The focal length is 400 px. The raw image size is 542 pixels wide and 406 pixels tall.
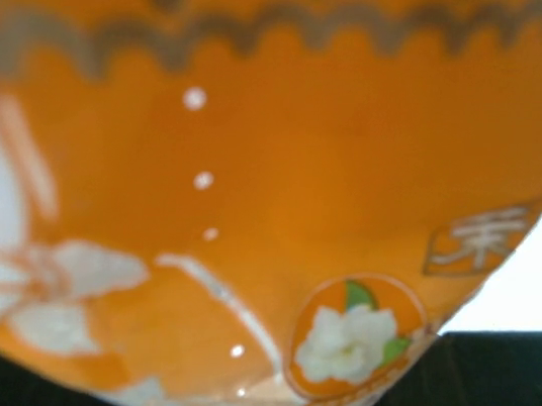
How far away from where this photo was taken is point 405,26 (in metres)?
0.045

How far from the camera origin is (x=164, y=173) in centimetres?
4.9

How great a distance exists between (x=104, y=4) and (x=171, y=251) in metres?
0.030

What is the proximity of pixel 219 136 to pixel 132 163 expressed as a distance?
0.011 m

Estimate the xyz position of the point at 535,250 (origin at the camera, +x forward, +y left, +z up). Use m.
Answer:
(0.223, -0.156, -0.028)

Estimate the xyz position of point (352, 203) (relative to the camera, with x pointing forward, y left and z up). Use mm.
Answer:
(52, -11, 0)

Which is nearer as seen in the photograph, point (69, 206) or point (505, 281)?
point (69, 206)

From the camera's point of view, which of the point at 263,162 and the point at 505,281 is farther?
the point at 505,281

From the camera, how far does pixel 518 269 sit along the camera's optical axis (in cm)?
22.4

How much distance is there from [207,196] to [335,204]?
16mm

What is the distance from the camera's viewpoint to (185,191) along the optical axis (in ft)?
0.165

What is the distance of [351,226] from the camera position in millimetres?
53

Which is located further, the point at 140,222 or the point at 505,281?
the point at 505,281

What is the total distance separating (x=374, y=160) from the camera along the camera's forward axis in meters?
0.050

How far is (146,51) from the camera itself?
45mm

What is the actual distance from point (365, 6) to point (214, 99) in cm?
2.0

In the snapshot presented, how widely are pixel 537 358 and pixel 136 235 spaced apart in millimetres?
55

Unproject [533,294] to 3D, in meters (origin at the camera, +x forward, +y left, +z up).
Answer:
(0.219, -0.152, -0.053)

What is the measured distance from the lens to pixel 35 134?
0.156ft

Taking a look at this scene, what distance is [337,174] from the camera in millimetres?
50
